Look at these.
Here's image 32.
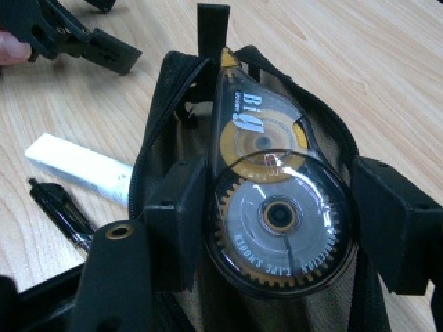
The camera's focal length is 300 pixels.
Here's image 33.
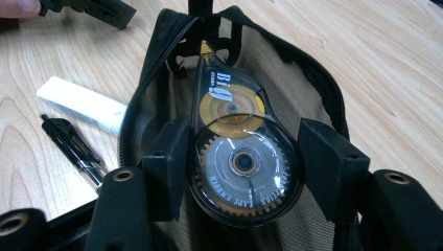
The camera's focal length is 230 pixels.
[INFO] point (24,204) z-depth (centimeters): 14
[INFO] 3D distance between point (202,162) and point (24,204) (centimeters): 13
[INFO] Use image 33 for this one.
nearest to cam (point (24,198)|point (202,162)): point (202,162)
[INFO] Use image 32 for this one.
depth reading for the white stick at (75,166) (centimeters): 18
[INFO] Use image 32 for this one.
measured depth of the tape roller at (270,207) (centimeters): 9
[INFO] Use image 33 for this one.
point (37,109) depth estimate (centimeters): 18
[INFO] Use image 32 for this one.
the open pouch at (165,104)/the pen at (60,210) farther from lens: pen
